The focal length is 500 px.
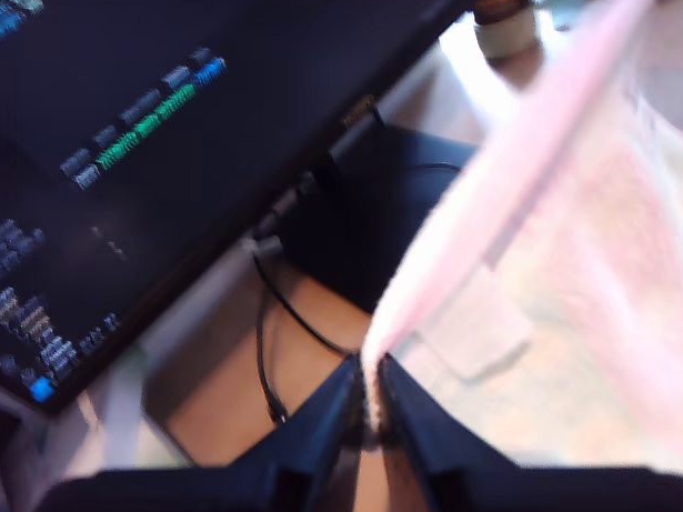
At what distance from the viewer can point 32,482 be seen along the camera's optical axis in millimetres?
339

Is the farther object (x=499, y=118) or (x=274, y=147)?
(x=499, y=118)

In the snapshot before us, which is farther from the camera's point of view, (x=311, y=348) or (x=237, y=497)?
(x=311, y=348)

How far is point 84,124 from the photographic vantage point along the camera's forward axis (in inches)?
10.54

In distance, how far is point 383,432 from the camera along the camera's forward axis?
114mm

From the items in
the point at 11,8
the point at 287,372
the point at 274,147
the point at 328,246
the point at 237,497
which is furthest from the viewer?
the point at 328,246

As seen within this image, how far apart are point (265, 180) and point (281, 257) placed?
150mm

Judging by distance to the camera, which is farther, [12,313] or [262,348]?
[262,348]

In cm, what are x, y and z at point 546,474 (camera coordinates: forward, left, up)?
(5.5, -2.3, -2.4)

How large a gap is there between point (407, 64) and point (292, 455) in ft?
1.128

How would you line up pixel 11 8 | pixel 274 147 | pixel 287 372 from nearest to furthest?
pixel 11 8, pixel 274 147, pixel 287 372

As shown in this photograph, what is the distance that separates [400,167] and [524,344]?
23.8cm

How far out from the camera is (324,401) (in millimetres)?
103

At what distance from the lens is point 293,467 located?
7.9 cm

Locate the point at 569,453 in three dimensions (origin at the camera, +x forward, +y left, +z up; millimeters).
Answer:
(248, -113, -98)

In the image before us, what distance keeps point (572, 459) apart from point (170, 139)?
0.275 meters

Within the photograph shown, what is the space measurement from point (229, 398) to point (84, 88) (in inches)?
9.53

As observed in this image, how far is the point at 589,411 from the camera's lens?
9.97 inches

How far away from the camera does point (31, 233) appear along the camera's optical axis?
26.8 cm

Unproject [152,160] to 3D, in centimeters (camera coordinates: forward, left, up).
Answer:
(29.2, 10.8, 5.5)

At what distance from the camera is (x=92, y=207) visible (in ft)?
0.922

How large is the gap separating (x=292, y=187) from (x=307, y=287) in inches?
4.47

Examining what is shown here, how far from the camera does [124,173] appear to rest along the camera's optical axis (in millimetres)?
285
